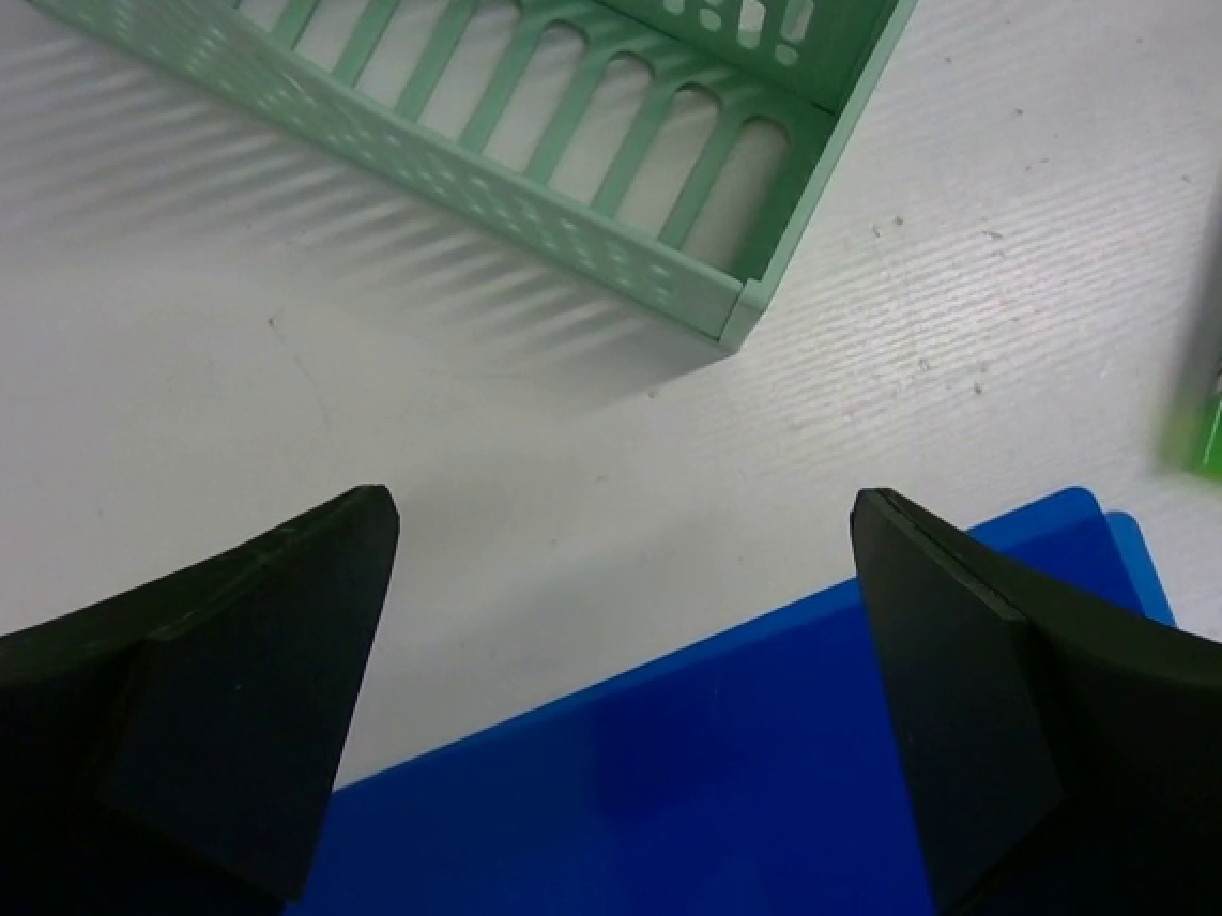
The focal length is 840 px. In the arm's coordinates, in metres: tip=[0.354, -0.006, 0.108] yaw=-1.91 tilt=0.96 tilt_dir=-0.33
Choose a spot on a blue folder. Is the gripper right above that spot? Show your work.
Blue folder: pixel (718, 782)
Going straight down, the gripper lands at: (644, 493)
Offset right in the picture ~ 0.021 m
Offset up in the picture ~ -0.087 m
Picture right, in the arm's axes = (cos(yaw), sin(yaw)) = (cos(-1.91), sin(-1.91)) = (-0.333, -0.943)
Picture up, in the arm's axes = (-sin(yaw), cos(yaw)) = (0.943, -0.333)
Move = offset right * picture right + offset up * picture up = 0.021 * (-0.333, -0.943) + (-0.087) * (0.943, -0.333) = (-0.089, 0.009) m
New position = tip + move = (0.354, -0.006) + (-0.089, 0.009) = (0.265, 0.003) m
Distance to move = sqrt((-0.089)**2 + 0.009**2) = 0.089 m
Lined up (within 0.02 m)? 0.089 >= 0.02, so no
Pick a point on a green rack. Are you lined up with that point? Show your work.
Green rack: pixel (765, 1)
Going straight down, the gripper lands at: (644, 493)
Offset right in the picture ~ 0.034 m
Offset up in the picture ~ 0.127 m
Picture right, in the arm's axes = (cos(yaw), sin(yaw)) = (cos(-1.91), sin(-1.91)) = (-0.333, -0.943)
Picture up, in the arm's axes = (-sin(yaw), cos(yaw)) = (0.943, -0.333)
Move = offset right * picture right + offset up * picture up = 0.034 * (-0.333, -0.943) + 0.127 * (0.943, -0.333) = (0.108, -0.074) m
New position = tip + move = (0.354, -0.006) + (0.108, -0.074) = (0.462, -0.080) m
Distance to move = sqrt(0.108**2 + (-0.074)**2) = 0.131 m
Lined up (within 0.02 m)? 0.131 >= 0.02, so no
